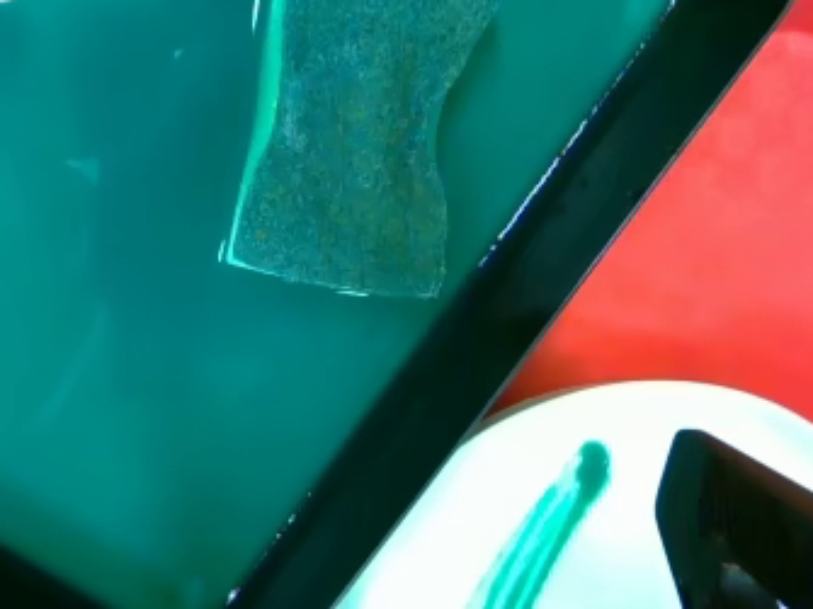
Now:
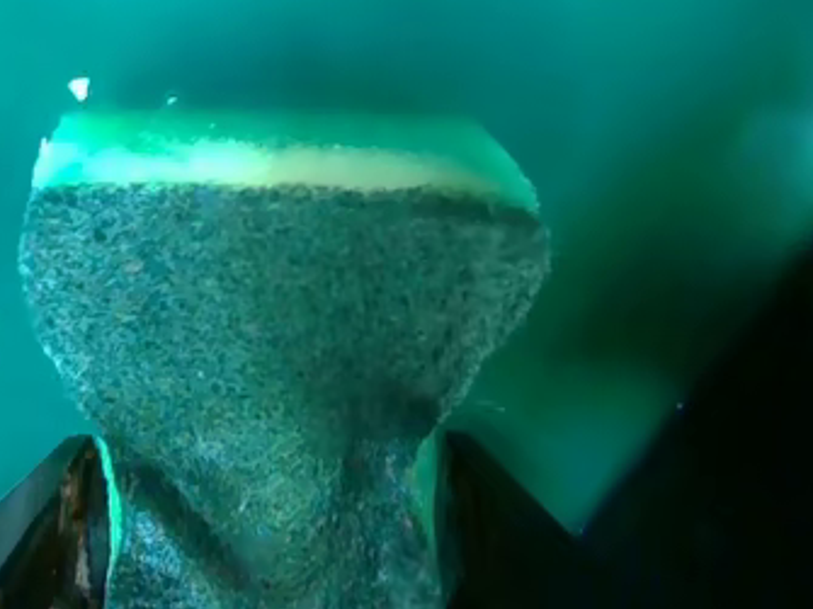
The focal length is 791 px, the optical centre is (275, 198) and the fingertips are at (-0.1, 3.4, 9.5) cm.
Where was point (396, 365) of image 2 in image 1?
[433, 29]
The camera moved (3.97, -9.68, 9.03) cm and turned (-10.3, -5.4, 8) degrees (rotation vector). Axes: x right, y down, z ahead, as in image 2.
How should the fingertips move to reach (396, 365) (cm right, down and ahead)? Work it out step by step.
In image 1: (433, 29)
Lens distortion: small
Corrected for the turn = (433, 29) rotated by (10.3, 5.4, -8) degrees = (486, -161)
Shift in y = -161 − 365 = -526 px
Pixels from centre = -161 − 198 = -359 px
Depth = (focal length × move down − pixels from centre × move ahead) ÷ shift = (791 × (-9.68) − (-359) × 9.03) ÷ (-526) = (-7656.88 − (-3241.77)) ÷ (-526) = -4415.11 ÷ (-526) = 8.4 cm
Right of the camera = (x − centre x) × depth ÷ focal length = (396 − 275) × 8.4 ÷ 791 = 1.3 cm
Down from the camera = (y − centre y) × depth ÷ focal length = (365 − 198) × 8.4 ÷ 791 = 1.8 cm
From the fingertips = (right, down, depth) − fingertips = (1.3, 1.8, 8.4) − (-0.1, 3.4, 9.5) = (1.4, -1.6, -1.1) cm
Would closing now pinch that exact spot? no
